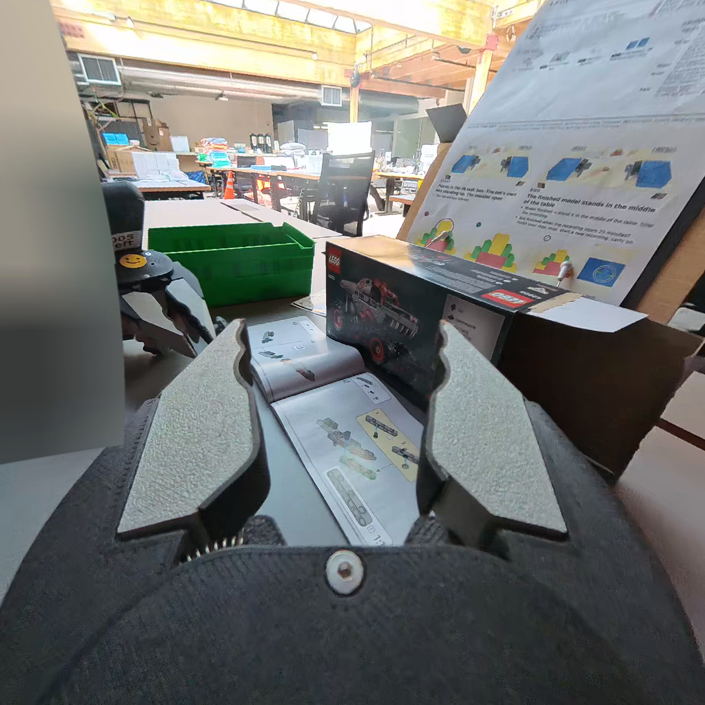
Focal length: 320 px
The estimated distance from the green plastic bin near (x=233, y=257) to the open white instruction booklet near (x=350, y=445) is 38 centimetres.
The estimated distance from the spot at (x=549, y=362) to the white instruction board near (x=582, y=154) is 25 centimetres.
The estimated distance from the spot at (x=157, y=650) to the spot at (x=446, y=475) is 5 centimetres.
The estimated distance from the spot at (x=215, y=375) to the spot at (x=400, y=353) is 27 centimetres.
